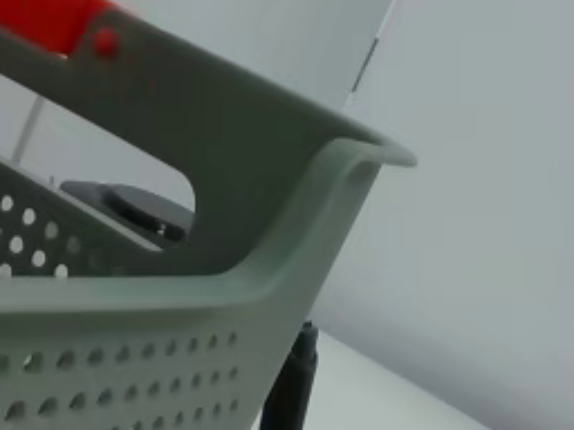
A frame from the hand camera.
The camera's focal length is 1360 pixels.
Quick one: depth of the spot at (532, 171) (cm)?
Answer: 95.3 centimetres.
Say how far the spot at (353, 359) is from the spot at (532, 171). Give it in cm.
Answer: 17.9 centimetres.
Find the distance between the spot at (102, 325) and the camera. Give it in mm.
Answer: 255 millimetres.
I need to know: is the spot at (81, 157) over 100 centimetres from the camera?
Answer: Nope.
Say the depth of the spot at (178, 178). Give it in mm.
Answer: 806 millimetres.
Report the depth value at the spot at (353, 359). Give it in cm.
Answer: 95.0 centimetres.
